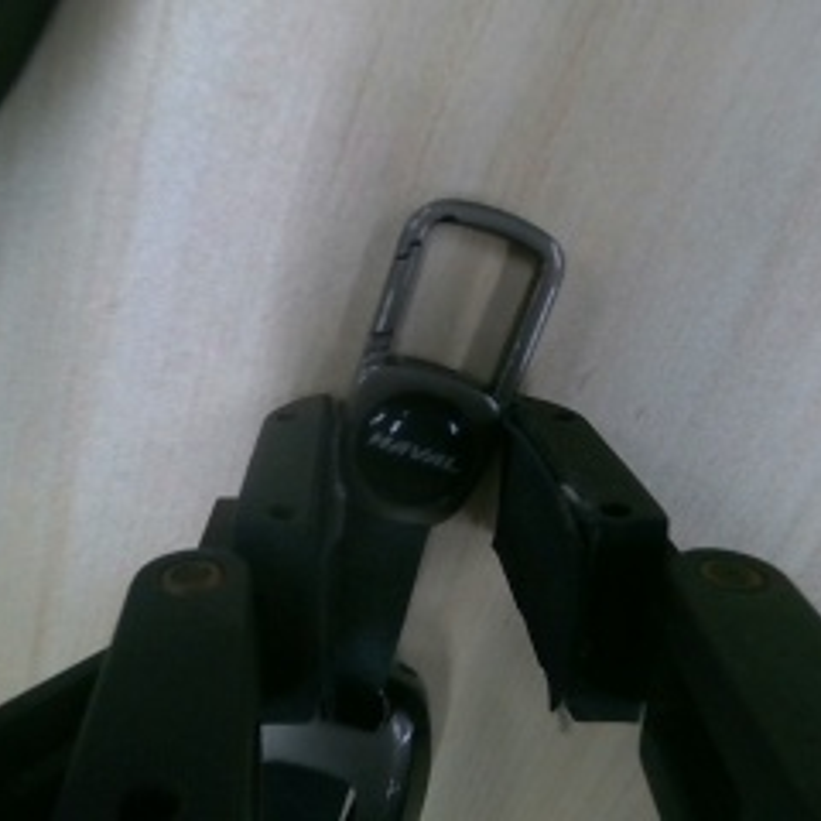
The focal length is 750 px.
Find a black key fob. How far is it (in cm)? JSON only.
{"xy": [412, 463], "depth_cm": 8.7}
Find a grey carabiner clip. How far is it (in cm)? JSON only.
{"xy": [470, 292], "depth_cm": 10.1}
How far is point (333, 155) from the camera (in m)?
0.096
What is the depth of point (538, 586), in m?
0.081
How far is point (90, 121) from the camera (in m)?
0.095
